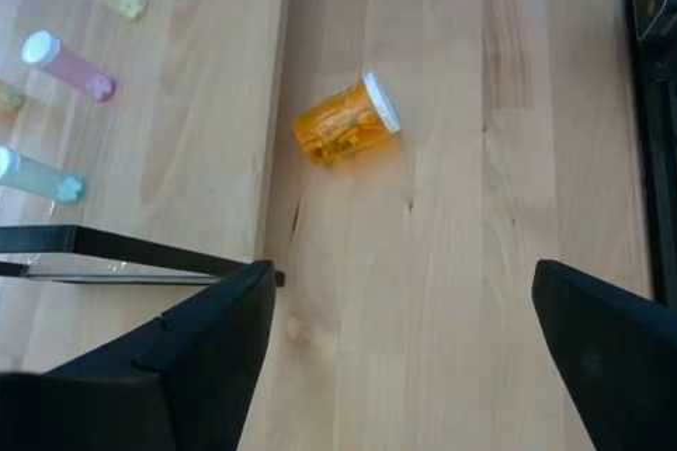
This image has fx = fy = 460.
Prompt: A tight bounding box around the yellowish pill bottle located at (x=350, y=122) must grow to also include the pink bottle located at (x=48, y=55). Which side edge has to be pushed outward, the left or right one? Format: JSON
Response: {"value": "left"}

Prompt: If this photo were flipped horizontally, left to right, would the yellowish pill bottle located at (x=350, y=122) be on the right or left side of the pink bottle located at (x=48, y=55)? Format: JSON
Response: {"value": "left"}

